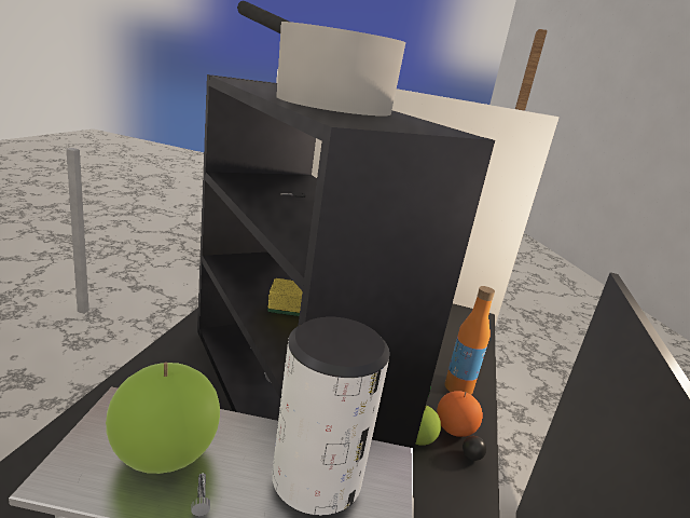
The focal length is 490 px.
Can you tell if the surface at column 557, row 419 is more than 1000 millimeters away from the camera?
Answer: yes
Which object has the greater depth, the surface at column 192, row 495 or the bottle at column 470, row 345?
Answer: the bottle at column 470, row 345
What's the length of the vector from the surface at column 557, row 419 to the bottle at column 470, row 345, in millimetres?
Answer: about 649 millimeters
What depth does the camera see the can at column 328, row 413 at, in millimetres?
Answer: about 294 millimeters
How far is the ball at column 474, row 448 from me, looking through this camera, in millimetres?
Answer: about 816 millimeters
